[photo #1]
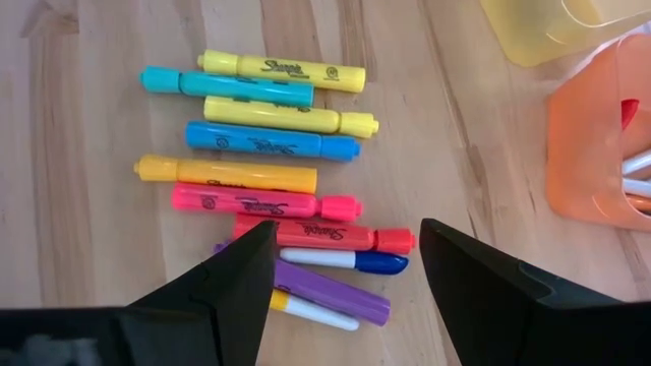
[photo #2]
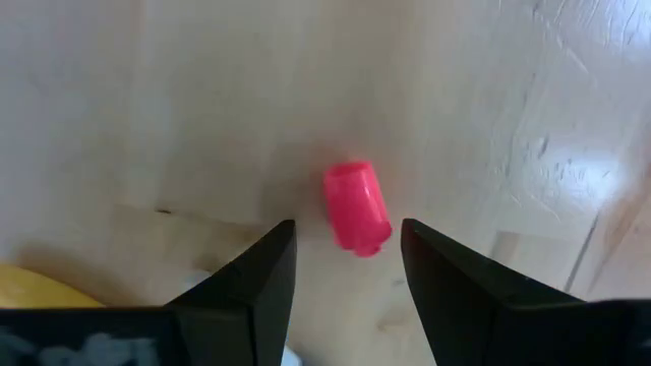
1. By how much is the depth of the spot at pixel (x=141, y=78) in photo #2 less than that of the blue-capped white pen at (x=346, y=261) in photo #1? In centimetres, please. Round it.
13
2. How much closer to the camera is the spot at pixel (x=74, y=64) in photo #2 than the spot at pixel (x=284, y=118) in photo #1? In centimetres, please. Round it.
15
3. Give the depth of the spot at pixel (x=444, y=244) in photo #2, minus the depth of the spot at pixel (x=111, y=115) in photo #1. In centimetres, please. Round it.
-15
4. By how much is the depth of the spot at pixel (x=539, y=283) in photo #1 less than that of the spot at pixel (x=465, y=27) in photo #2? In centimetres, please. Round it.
4
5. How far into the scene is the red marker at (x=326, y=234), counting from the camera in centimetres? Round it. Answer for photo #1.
22
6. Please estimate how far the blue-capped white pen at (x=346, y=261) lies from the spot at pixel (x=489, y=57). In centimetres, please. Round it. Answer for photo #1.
21
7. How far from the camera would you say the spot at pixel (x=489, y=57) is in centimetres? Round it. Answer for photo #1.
28
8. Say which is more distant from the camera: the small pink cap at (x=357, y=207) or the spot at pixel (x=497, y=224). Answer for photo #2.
spot at pixel (x=497, y=224)
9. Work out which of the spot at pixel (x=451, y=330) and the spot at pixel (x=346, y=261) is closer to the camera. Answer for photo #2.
spot at pixel (x=451, y=330)
